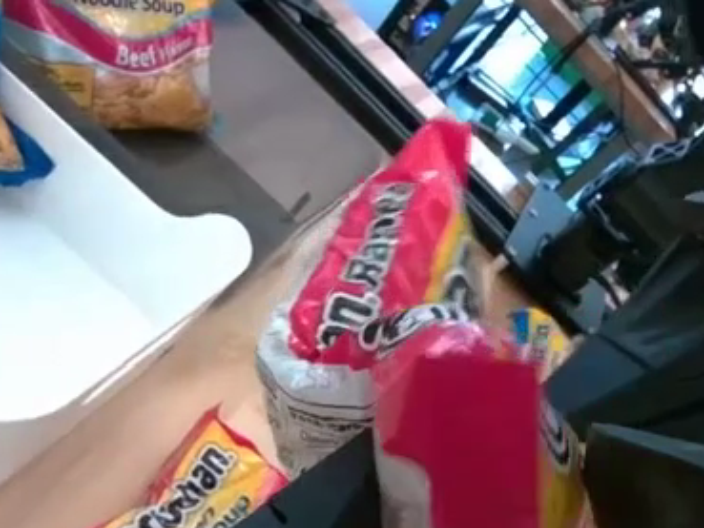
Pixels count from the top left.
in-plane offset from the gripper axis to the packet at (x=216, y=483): Left: 3.8 in, then down: 3.2 in
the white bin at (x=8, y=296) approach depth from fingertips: 6.2 in
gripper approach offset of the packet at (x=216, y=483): 4.7 in
